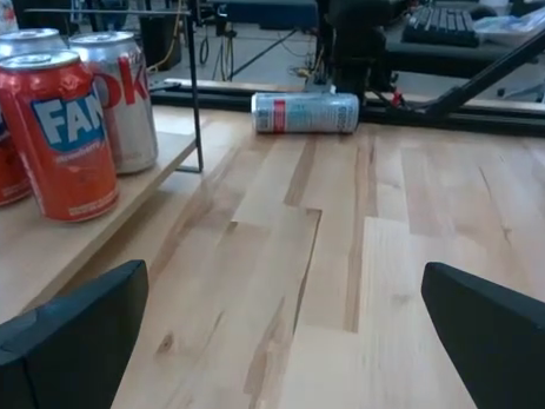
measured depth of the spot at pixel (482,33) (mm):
900
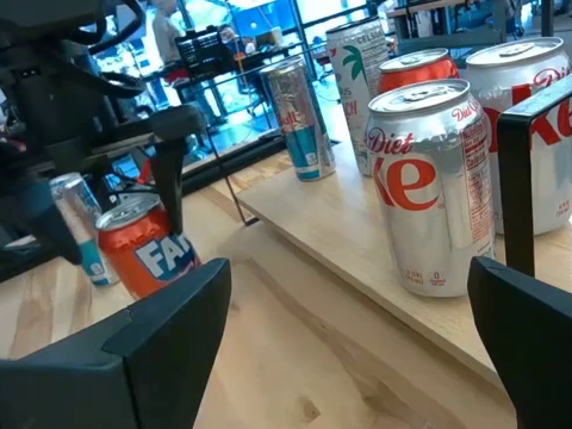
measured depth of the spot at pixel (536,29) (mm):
2903
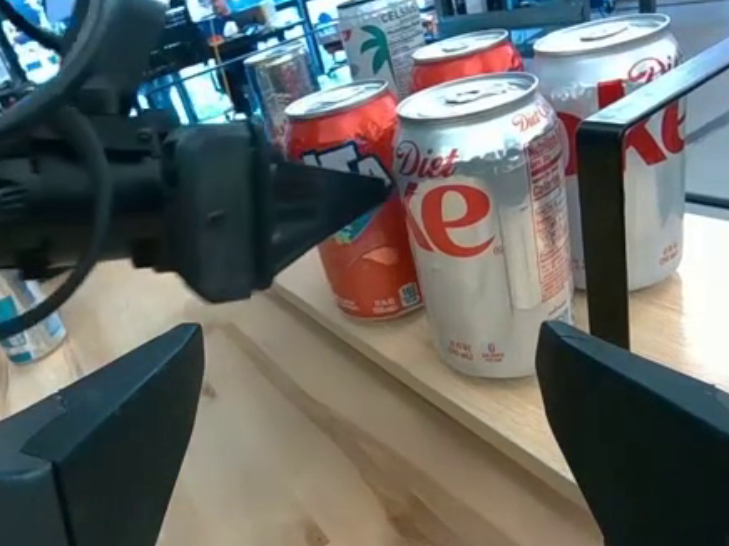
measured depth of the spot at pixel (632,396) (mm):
88
